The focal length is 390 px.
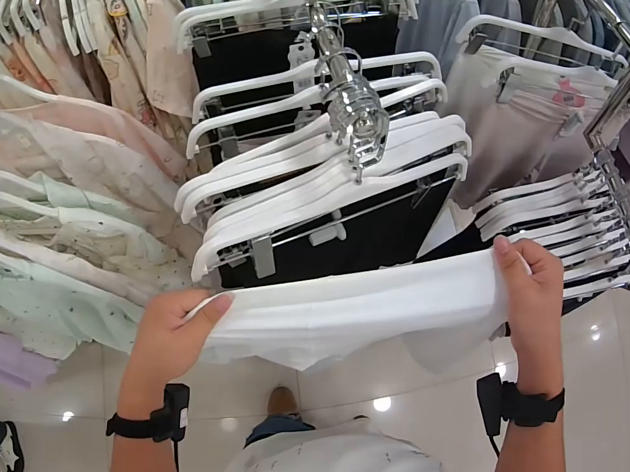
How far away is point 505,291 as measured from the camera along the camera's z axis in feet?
1.15

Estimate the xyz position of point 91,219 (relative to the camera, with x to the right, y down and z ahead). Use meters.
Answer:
(-0.311, -0.021, 0.474)

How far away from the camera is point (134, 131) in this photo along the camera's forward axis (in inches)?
22.94

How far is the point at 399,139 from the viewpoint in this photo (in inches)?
16.71

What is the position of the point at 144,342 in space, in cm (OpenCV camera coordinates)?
(-16.1, 10.5, 33.5)

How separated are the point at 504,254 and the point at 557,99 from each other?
16.27 inches

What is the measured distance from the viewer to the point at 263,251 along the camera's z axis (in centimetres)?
39.7

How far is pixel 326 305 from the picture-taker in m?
0.38

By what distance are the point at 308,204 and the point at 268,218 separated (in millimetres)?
43

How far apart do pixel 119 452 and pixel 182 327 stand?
0.16 meters

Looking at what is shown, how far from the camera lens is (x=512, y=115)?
501 mm

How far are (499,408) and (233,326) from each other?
311mm

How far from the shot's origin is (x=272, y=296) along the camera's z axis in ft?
1.20

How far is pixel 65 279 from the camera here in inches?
17.10

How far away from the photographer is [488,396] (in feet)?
1.22

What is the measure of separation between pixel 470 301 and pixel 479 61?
38.5cm

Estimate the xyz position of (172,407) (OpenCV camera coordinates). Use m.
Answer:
(-0.156, 0.201, 0.389)

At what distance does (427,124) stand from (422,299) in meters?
0.21
